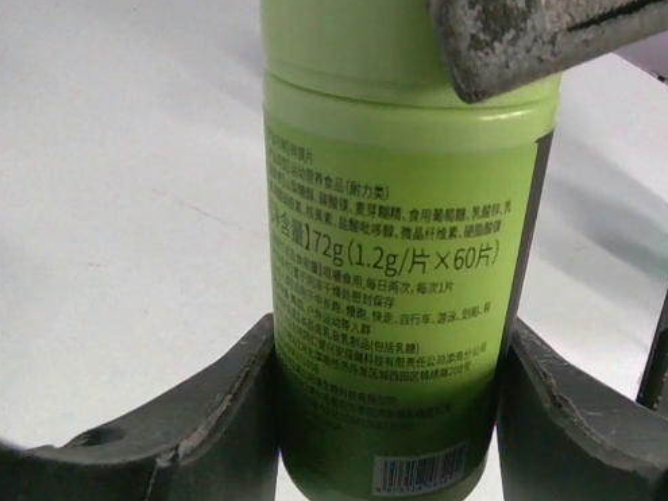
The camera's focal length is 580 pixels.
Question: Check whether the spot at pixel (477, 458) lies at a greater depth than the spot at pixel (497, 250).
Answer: Yes.

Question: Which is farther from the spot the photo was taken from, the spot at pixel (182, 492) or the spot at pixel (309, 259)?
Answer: That's the spot at pixel (309, 259).

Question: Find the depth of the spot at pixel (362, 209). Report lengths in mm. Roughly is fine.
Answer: Approximately 87 mm.

